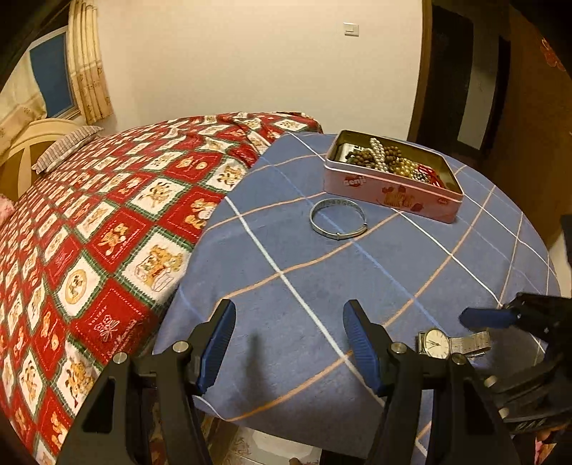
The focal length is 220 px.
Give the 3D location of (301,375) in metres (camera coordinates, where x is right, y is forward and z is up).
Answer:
(0.009, 0.131, -0.088)

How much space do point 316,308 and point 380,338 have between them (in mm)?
87

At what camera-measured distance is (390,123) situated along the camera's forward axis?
3.887 ft

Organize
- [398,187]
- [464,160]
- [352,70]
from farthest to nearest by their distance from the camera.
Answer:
1. [464,160]
2. [352,70]
3. [398,187]

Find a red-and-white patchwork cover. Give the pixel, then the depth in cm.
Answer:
[107, 221], 25.1 cm

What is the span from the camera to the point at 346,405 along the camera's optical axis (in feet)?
0.38

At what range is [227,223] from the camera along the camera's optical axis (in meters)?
0.23

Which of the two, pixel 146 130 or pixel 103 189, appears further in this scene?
pixel 146 130

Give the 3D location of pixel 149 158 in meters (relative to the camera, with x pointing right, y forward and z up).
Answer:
(-0.329, 0.415, 0.209)

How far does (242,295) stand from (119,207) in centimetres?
27.4

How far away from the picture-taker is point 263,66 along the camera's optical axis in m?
1.14

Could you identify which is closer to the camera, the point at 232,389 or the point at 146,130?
the point at 232,389

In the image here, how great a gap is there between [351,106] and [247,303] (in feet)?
4.86

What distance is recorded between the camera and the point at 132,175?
0.35 m

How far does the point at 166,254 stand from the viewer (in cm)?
22.9

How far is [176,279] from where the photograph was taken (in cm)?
21.6

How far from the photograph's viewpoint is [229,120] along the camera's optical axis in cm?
50.5

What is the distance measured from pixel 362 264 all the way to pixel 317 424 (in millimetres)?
149
